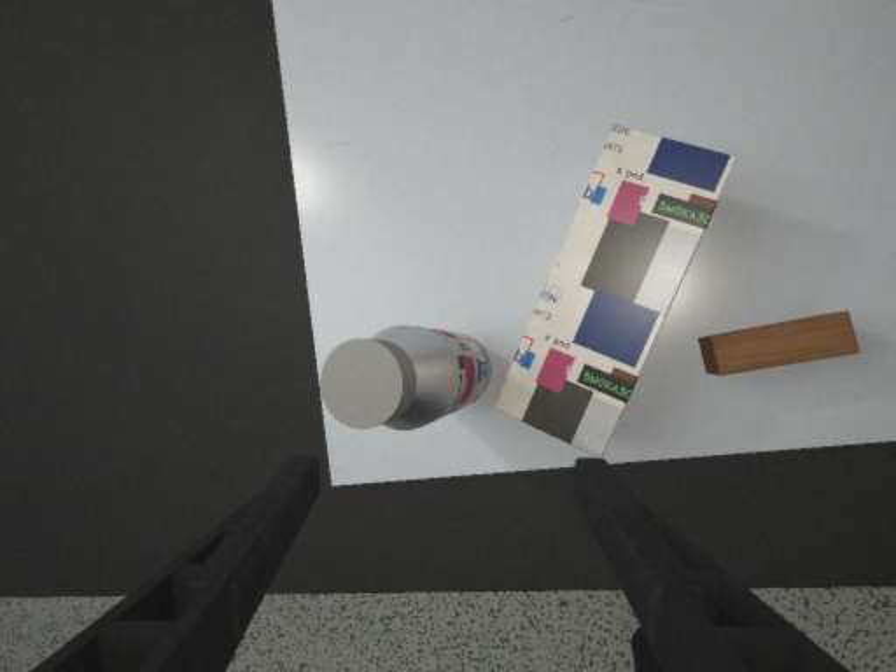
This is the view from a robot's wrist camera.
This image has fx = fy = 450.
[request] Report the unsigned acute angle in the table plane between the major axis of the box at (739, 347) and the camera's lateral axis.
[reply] about 11 degrees
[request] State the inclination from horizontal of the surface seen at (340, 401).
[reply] about 0 degrees
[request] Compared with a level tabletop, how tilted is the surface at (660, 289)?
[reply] about 0 degrees
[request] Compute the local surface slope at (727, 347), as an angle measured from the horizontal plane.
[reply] about 0 degrees
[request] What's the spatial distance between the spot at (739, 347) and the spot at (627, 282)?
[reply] about 0.060m
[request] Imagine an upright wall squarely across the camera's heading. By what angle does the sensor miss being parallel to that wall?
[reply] about 74 degrees
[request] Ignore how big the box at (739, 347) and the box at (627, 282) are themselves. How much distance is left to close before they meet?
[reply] about 0.023m
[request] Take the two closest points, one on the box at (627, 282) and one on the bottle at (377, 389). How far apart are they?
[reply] about 0.013m
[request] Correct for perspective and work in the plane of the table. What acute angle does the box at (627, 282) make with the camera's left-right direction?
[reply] about 67 degrees
